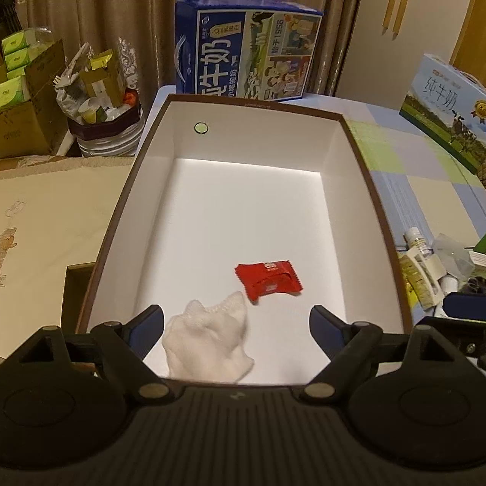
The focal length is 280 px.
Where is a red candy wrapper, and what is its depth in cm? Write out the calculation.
Pixel: (264, 278)
Opposite edges: (243, 283), (295, 273)
Apparent size = √((295 - 243)² + (283 - 273)²) = 53 px
True size ≈ 6.0 cm
Depth = focal length × true size / apparent size = 280 × 6.0 / 53 = 31.7 cm
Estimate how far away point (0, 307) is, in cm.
51.1
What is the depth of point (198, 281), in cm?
31.5
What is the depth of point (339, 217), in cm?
35.1
